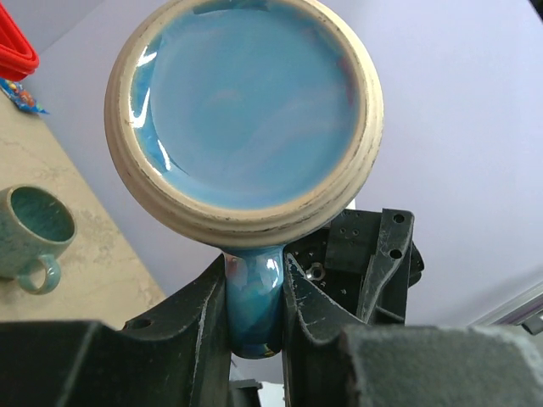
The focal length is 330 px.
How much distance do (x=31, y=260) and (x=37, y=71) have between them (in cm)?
56.1

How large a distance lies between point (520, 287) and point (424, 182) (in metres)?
0.296

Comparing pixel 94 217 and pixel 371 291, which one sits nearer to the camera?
pixel 371 291

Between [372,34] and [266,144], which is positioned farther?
[372,34]

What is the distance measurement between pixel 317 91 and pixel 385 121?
2.078 ft

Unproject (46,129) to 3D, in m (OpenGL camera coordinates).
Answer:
(-0.474, 0.158, -0.671)

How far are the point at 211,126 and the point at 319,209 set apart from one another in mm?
39

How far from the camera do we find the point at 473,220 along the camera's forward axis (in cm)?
67.7

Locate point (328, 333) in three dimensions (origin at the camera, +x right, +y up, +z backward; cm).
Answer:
(1.1, -2.6, -6.7)

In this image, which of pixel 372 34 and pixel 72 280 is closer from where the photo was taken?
pixel 72 280

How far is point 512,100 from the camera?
0.651 meters

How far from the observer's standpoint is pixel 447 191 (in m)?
0.677

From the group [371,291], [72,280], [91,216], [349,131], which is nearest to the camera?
[349,131]

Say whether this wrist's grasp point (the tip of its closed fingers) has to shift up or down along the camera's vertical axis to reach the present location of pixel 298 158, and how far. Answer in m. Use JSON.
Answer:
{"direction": "up", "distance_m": 0.038}

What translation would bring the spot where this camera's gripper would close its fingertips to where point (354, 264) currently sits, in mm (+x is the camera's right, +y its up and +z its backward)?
(65, -18, -97)

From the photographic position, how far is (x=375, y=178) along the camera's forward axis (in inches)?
27.11

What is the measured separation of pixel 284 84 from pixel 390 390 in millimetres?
86

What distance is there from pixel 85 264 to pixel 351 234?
1.566ft

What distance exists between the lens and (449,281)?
2.266ft

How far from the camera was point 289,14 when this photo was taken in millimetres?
99

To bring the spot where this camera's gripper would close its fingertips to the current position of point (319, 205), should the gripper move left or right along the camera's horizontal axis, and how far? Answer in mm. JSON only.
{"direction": "right", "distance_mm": 20}

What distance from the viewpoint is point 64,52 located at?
0.725 metres

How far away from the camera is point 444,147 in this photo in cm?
67.0

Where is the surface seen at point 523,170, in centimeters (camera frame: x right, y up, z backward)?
(49.9, 7.2, -66.1)

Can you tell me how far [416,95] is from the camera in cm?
66.6

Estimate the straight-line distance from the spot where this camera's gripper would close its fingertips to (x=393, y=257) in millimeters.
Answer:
115

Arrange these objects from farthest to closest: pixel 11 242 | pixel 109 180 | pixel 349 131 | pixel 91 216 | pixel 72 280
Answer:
pixel 109 180 → pixel 91 216 → pixel 72 280 → pixel 11 242 → pixel 349 131
